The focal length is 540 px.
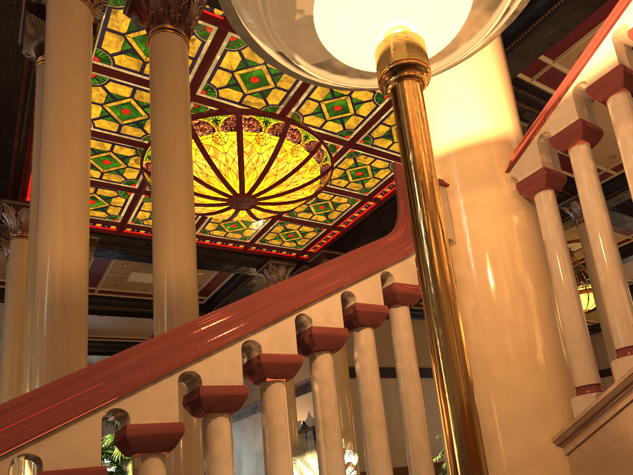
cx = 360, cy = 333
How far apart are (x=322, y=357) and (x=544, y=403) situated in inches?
24.0

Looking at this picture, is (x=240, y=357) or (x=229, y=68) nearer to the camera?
(x=240, y=357)

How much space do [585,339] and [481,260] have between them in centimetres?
36

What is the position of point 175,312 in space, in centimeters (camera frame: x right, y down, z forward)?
(-144, -16, 422)

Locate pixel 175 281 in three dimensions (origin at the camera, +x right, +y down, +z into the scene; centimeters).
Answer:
(-147, -42, 429)

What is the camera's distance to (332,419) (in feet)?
3.92

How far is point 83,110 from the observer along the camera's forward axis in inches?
168

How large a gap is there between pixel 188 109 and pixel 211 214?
4142 mm

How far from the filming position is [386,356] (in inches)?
657

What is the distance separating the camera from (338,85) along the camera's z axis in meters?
1.06

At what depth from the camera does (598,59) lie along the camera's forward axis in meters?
1.38

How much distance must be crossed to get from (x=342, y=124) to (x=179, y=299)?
4.70m

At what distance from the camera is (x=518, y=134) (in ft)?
5.51

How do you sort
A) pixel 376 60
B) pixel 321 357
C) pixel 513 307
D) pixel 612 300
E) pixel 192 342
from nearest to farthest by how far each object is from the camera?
1. pixel 376 60
2. pixel 192 342
3. pixel 321 357
4. pixel 612 300
5. pixel 513 307

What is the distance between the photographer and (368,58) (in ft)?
3.04

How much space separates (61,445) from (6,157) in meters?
8.03

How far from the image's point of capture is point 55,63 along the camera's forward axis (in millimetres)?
4256

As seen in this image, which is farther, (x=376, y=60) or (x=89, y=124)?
(x=89, y=124)

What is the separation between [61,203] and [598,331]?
22967 mm

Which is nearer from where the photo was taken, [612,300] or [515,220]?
[612,300]

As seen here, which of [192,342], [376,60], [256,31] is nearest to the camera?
[376,60]

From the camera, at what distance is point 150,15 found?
4957 millimetres

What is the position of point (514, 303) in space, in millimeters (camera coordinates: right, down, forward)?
(426, -81, 1478)
